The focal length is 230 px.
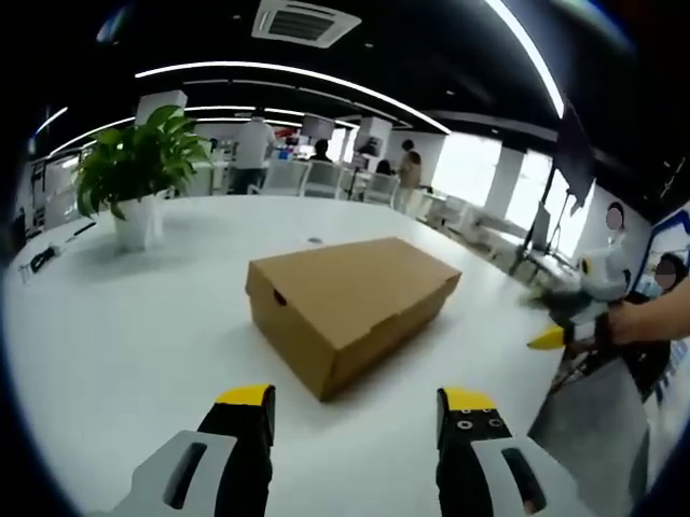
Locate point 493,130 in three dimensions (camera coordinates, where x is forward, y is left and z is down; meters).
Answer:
(3.046, -2.606, -2.895)

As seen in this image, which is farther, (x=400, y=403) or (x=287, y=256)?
(x=287, y=256)

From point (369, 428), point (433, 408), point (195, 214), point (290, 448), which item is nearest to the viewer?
point (290, 448)

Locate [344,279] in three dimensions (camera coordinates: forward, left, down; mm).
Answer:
(260, 14, -3)

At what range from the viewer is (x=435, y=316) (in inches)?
15.62

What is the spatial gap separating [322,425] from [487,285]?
2.038 feet

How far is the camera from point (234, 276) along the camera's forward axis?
37.0cm

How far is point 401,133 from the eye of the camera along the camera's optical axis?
520.2cm

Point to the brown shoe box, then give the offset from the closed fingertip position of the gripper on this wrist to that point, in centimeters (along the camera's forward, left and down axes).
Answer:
[350, 307], offset (9.3, 0.3, -2.6)

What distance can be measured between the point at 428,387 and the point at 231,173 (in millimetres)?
2963

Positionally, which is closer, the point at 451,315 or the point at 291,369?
the point at 291,369

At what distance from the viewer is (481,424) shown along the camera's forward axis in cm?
6.7

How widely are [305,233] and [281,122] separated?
6615 millimetres

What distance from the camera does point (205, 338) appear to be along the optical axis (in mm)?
238

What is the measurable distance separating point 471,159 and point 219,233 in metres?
5.125

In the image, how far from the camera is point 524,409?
23.5 centimetres

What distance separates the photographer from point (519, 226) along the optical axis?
341.2 centimetres

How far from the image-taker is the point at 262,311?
0.250 m
